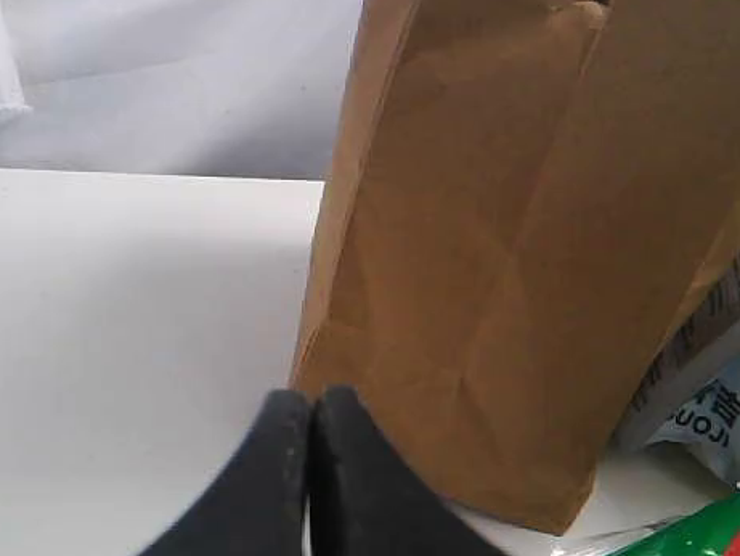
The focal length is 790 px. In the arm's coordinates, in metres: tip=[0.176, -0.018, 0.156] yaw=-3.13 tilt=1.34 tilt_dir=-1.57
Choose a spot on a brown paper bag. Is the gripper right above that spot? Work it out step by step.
Brown paper bag: at (554, 164)
Going straight down, the gripper lands: below the picture
Gap right in the picture ≈ 0.090 m
Gap up in the picture ≈ 0.177 m
Picture right, in the arm's axes = (cos(yaw), sin(yaw)) = (cos(-3.13), sin(-3.13)) = (-1.000, -0.012)
Picture up, in the arm's axes = (-sin(yaw), cos(yaw)) = (0.012, -1.000)
Move = gap right * picture right + gap up * picture up = 0.090 * (-1.000, -0.012) + 0.177 * (0.012, -1.000) = (-0.088, -0.178) m
Target = tip + move = (0.176, -0.018) + (-0.088, -0.178) = (0.088, -0.196) m
Distance to move = sqrt((-0.088)^2 + (-0.178)^2) = 0.199 m
Lined up (within 0.02 m)? 0.199 >= 0.02, so no
